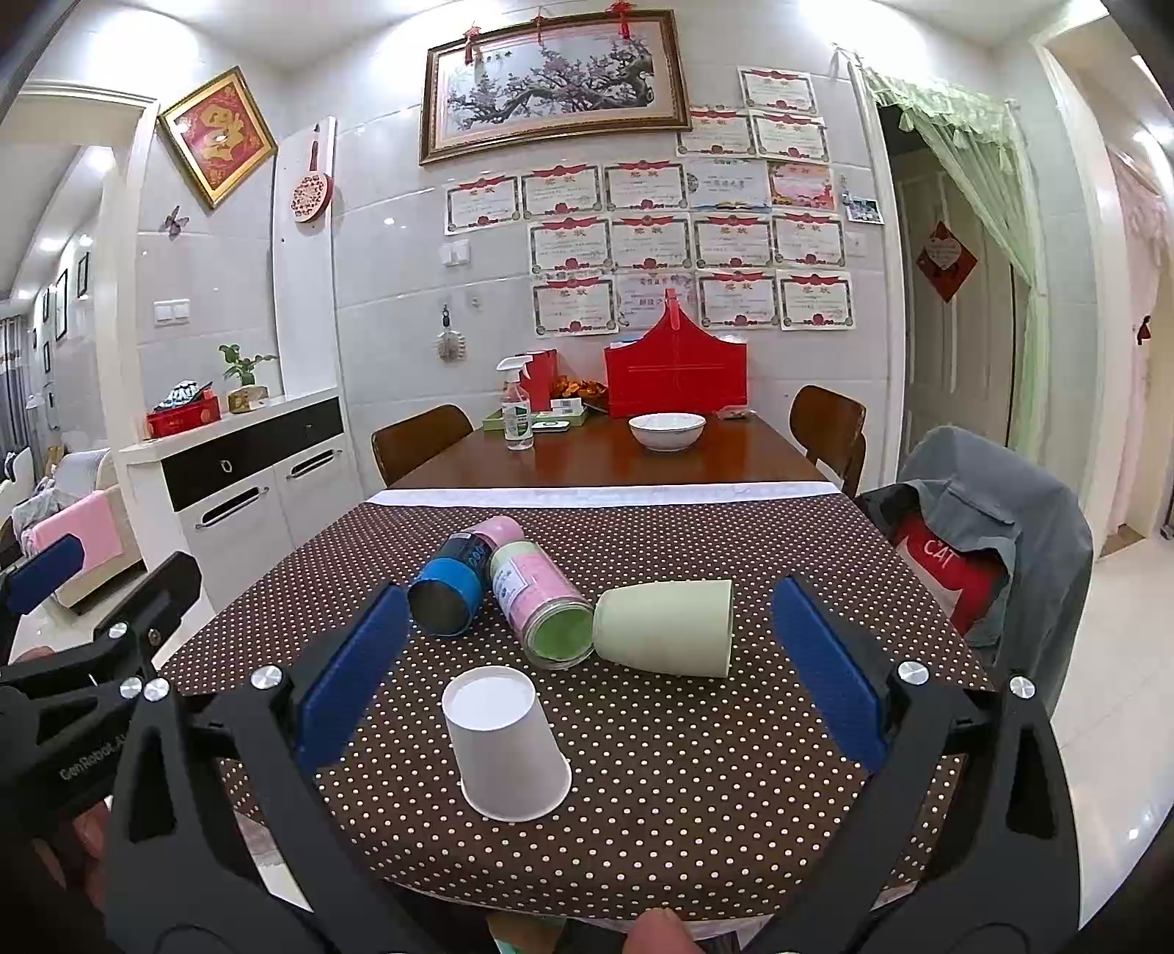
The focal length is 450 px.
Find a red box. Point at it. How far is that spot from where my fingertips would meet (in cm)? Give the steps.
Where the fingertips would meet: pixel (593, 577), depth ≈ 12.9 cm
Red box: pixel (679, 369), depth ≈ 127.9 cm
Forward = object depth − fingertip depth = 127.9 − 12.9 = 115.0 cm
Right of the fingertips ≈ 25.7 cm
Down from the fingertips ≈ -27.8 cm
Total distance = √(forward² + right² + down²) = √(115.0² + 25.7² + (-27.8)²) = 121.1 cm
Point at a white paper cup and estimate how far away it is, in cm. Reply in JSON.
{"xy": [515, 773], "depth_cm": 20.4}
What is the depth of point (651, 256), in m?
1.387
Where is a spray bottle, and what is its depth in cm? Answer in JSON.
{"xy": [515, 402], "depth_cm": 105.2}
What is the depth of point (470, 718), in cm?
20.4
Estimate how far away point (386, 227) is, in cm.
145.4
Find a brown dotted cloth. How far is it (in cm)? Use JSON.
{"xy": [703, 803], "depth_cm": 21.3}
